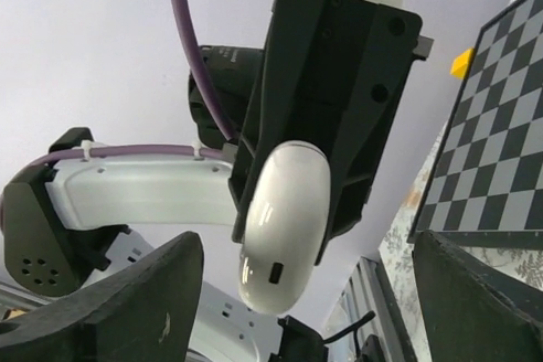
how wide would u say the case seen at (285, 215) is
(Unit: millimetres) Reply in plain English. The estimated width of the case seen at (285, 215) is 25 mm.
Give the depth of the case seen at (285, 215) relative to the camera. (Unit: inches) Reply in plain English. Seen from the camera, the case seen at (285, 215) lies at a depth of 5.6 in.
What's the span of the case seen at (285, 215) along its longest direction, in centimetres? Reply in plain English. The physical length of the case seen at (285, 215) comes to roughly 5.7 cm.
